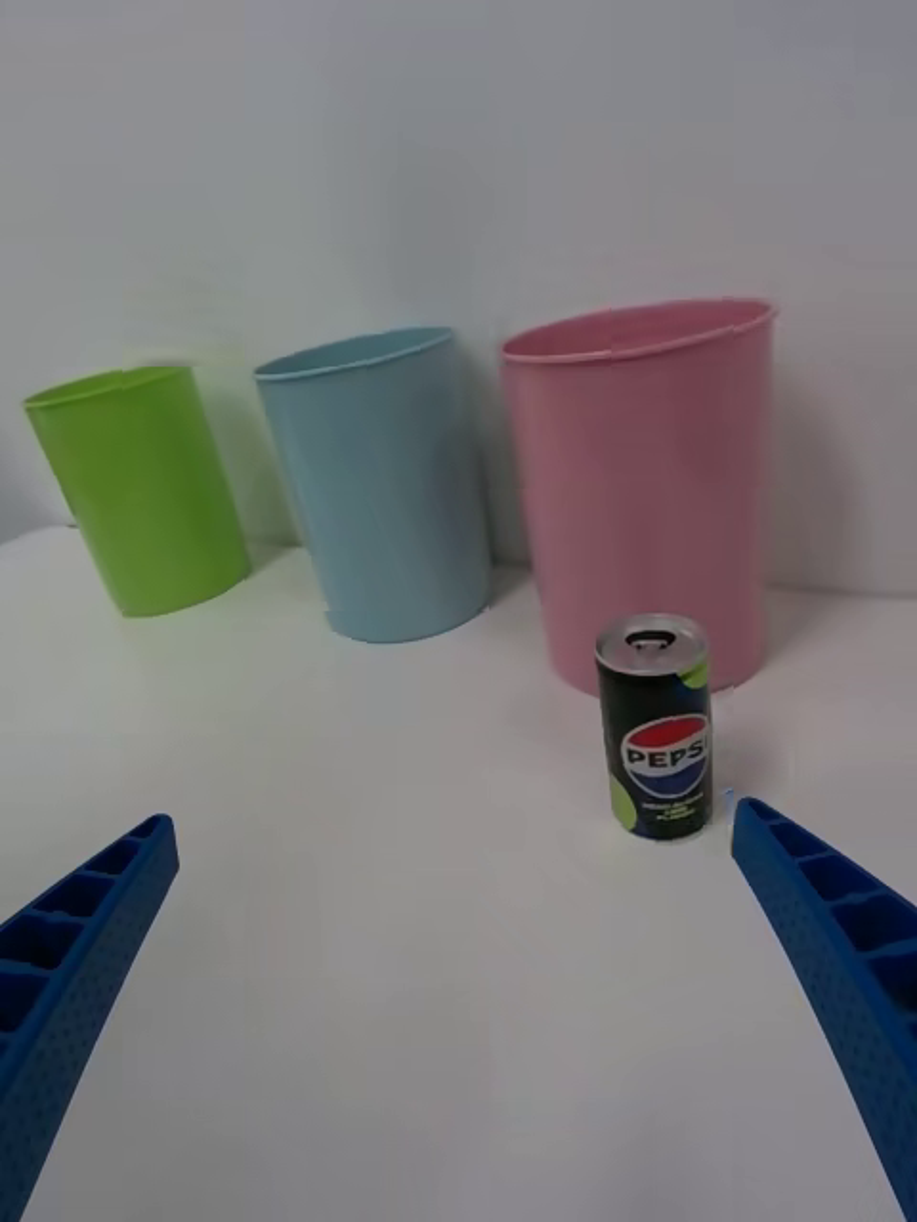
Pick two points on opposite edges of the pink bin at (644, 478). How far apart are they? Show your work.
Actual size ≈ 14.2 cm
Edge pixels: (524, 500), (765, 493)
Apparent size = √((765 − 524)² + (500 − 493)²) = 241 px
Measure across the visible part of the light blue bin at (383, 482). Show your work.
Actual size ≈ 26.7 cm
Edge pixels: (352, 338), (435, 634)
Apparent size = √((435 − 352)² + (634 − 338)²) = 307 px
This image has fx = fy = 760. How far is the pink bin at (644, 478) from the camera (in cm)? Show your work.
Distance = focal length × actual size / apparent size = 760 × 14.2 / 241 = 44.8 cm
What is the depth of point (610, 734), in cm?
36.5
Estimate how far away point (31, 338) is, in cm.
93.9
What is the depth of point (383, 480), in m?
0.553
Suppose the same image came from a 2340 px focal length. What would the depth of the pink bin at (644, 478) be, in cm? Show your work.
Distance = focal length × actual size / apparent size = 2340 × 14.2 / 241 = 137.9 cm
